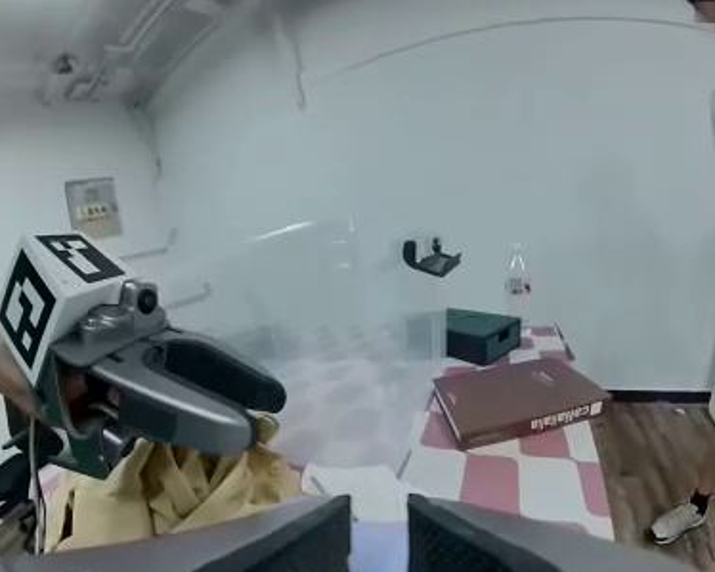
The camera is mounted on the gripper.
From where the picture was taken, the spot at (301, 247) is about 23.7 cm away.
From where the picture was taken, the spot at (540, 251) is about 137.9 cm away.
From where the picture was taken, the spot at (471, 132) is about 143.4 cm away.
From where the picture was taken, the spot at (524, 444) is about 30.0 cm away.
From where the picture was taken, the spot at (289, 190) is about 198.6 cm away.
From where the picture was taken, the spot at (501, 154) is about 138.5 cm away.
